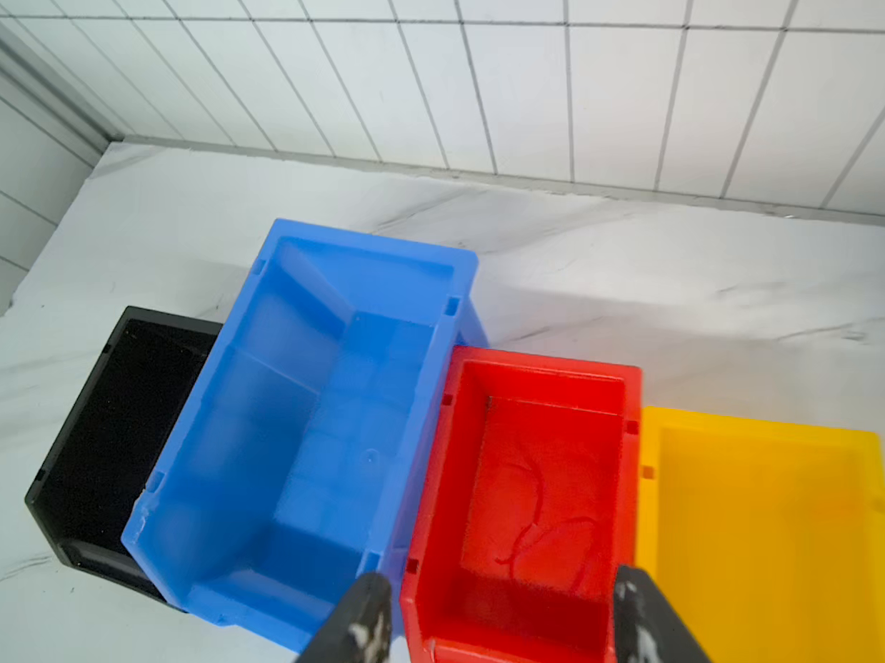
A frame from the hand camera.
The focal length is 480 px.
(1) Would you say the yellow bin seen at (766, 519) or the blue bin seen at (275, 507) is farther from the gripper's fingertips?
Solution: the blue bin
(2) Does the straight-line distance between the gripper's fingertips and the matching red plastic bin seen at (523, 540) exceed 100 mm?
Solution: yes
